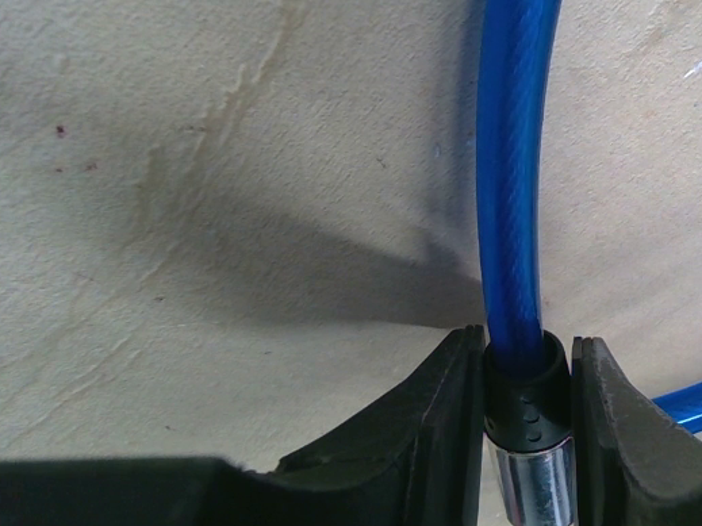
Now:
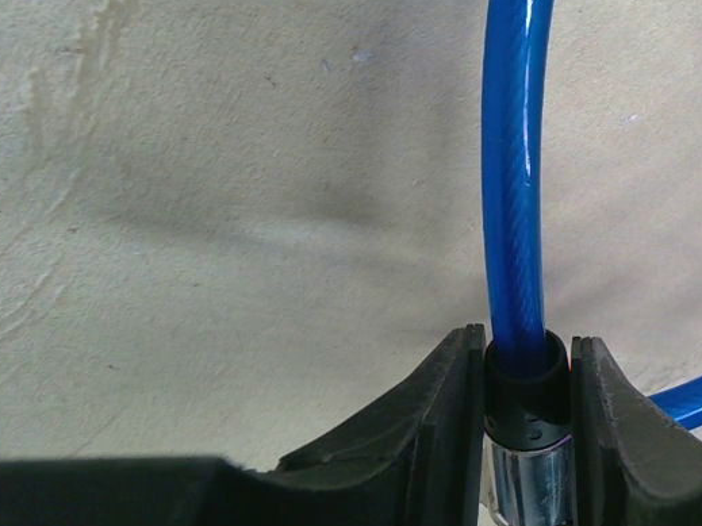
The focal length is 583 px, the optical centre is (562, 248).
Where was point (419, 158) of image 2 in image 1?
hidden
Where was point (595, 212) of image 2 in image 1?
[666, 294]
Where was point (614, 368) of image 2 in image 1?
on the gripper
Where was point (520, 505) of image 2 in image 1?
moved
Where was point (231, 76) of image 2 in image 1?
[345, 157]
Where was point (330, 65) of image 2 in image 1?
[443, 149]
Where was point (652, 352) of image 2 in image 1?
hidden
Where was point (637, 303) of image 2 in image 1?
[685, 379]
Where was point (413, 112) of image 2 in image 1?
hidden
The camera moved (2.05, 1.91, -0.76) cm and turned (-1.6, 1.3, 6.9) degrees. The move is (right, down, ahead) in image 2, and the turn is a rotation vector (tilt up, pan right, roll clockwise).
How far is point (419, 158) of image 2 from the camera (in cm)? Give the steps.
In image 1: hidden, so can't triangulate
Estimated depth: about 15.1 cm
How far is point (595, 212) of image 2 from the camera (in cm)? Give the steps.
In image 1: (666, 294)
Lens distortion: small
Without the rotation = (666, 294) rotated by (1.6, -1.3, -6.9) degrees = (656, 266)
Shift in x = 656 - 595 = 61 px
Pixels from centre = 656 - 562 = 94 px
Depth = (focal length * move right - pixels from centre * move ahead) / shift = (583 * 2.05 - 94 * (-0.76)) / 61 = (1195.15 - (-71.44)) / 61 = 1266.59 / 61 = 20.8 cm
